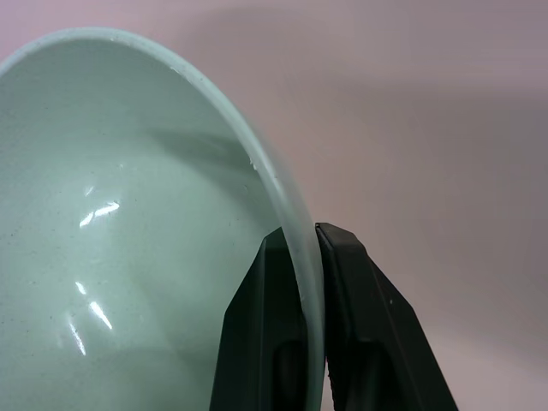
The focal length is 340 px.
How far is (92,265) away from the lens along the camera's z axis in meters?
0.143

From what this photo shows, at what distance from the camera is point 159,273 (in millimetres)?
135

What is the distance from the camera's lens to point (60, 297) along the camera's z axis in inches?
5.65

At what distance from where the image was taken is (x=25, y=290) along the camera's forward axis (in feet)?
0.463

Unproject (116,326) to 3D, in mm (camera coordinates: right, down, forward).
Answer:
(-67, 51, 141)

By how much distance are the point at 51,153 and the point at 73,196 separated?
0.77 inches

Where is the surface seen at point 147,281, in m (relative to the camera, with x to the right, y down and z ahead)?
(-0.051, 0.030, 0.137)

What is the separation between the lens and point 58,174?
0.432ft

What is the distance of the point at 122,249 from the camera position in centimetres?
14.0

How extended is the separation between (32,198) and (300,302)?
0.408 feet

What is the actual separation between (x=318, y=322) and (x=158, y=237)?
0.088m

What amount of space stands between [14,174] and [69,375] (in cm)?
8.5

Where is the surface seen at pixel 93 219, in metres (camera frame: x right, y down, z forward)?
(-0.075, 0.005, 0.141)

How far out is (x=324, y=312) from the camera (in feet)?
0.223

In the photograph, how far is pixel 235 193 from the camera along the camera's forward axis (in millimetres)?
117

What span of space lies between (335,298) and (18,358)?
5.78 inches

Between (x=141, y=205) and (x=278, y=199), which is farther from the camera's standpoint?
(x=141, y=205)

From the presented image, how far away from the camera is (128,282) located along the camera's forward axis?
0.460 feet

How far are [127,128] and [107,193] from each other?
0.034 m

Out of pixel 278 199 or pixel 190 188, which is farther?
pixel 190 188

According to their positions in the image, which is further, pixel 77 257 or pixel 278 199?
pixel 77 257
